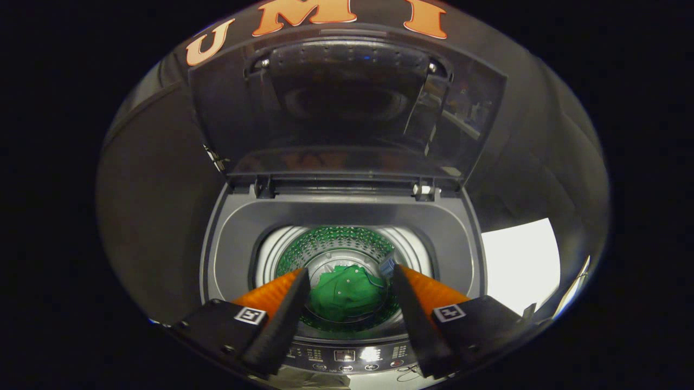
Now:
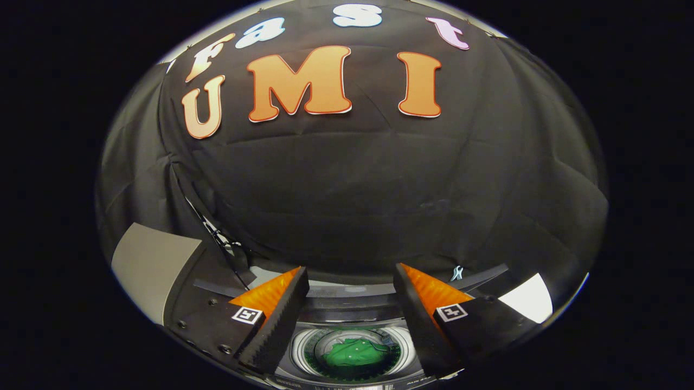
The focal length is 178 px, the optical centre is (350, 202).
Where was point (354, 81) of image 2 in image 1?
[361, 4]
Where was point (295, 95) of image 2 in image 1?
[301, 13]
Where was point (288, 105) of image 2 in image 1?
[293, 19]
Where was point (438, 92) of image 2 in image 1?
[443, 24]
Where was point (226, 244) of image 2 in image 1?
[215, 165]
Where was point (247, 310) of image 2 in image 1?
on the gripper
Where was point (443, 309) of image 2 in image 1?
on the gripper
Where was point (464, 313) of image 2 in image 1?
on the gripper
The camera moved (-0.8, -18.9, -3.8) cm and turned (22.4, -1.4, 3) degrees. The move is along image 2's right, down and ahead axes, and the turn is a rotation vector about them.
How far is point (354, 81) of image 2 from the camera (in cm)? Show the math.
Same point in image 1: (361, 4)
Lens distortion: too large to triangulate
Estimated depth ≈ 46.0 cm
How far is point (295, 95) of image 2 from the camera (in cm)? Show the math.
Same point in image 1: (301, 13)
Lens distortion: too large to triangulate
Estimated depth ≈ 48.3 cm
